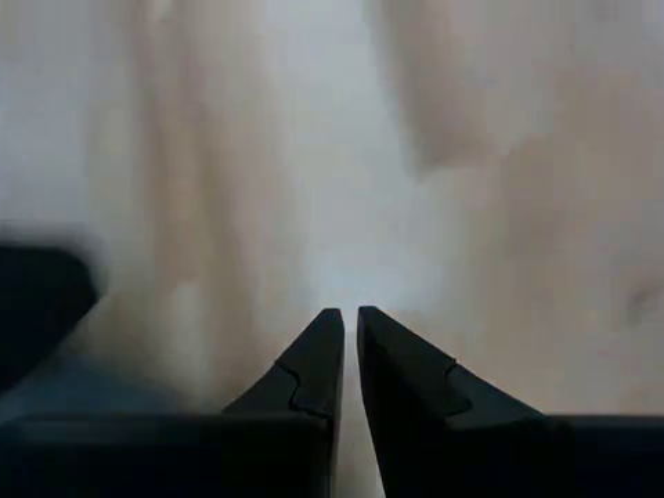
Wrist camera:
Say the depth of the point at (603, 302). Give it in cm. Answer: 14.0 cm
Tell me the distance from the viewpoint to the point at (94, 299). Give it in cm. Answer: 14.4 cm
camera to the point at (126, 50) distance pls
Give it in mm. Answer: 203 mm
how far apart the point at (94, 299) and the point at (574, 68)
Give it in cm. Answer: 17.7 cm
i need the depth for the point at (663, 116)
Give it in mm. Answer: 142 mm
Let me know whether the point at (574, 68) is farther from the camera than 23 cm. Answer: no
